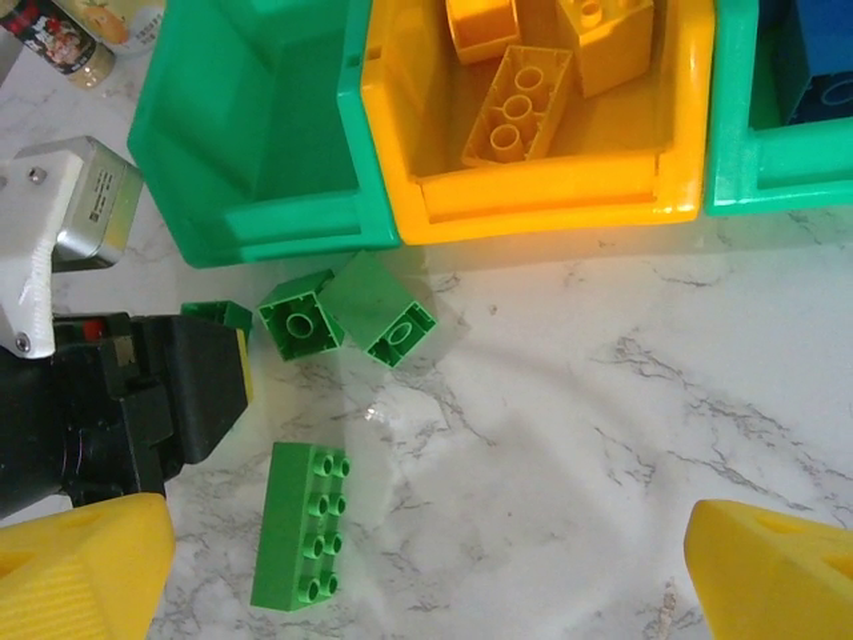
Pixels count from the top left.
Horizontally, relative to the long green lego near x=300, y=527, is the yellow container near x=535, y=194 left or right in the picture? right
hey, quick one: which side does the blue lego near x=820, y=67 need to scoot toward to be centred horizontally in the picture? left
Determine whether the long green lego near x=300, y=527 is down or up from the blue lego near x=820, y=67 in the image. down
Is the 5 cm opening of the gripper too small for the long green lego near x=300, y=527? no
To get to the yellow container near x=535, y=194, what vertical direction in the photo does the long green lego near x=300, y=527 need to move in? up
